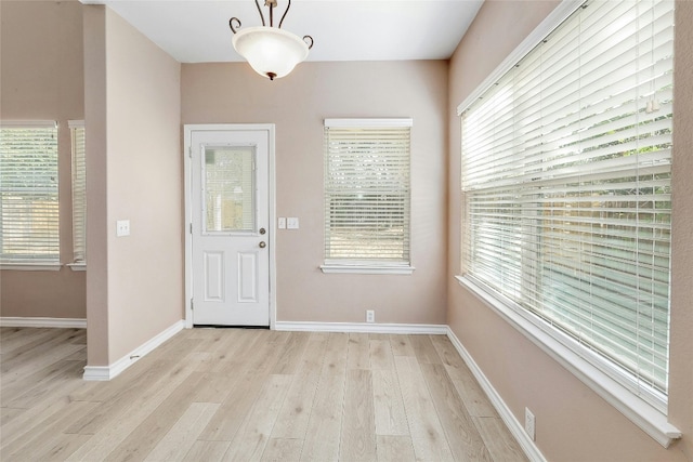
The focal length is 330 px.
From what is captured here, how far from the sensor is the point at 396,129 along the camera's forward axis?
324 cm

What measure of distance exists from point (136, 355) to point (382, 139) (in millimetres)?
2918

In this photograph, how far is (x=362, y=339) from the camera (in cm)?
317

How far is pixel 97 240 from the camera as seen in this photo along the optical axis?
2.43 meters

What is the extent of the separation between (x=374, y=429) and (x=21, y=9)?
4627 millimetres

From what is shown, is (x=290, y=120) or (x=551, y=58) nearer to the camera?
(x=551, y=58)

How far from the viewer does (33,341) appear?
308 centimetres

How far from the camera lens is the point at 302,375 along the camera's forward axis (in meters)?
2.46

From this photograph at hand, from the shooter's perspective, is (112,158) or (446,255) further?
(446,255)

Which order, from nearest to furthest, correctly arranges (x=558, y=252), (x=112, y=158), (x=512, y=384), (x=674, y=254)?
(x=674, y=254) → (x=558, y=252) → (x=512, y=384) → (x=112, y=158)

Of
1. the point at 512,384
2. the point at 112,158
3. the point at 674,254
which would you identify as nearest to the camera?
the point at 674,254

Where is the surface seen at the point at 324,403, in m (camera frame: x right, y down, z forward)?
(-0.14, 1.12, 2.12)

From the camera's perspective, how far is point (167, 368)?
259cm

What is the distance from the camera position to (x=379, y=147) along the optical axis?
325 centimetres

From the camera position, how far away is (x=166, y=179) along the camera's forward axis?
10.3 feet

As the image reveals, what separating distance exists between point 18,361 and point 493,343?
368cm

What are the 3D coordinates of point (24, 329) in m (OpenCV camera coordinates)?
(-3.32, 1.02, 3.37)

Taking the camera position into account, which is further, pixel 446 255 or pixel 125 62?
pixel 446 255

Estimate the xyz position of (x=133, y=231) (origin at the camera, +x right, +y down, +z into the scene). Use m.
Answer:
(-1.77, 0.00, 2.72)

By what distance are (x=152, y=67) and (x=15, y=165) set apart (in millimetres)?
1875

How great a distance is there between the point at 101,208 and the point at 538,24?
3001 millimetres

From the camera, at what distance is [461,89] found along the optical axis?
2.81 metres

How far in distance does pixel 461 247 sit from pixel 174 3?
2.96 metres
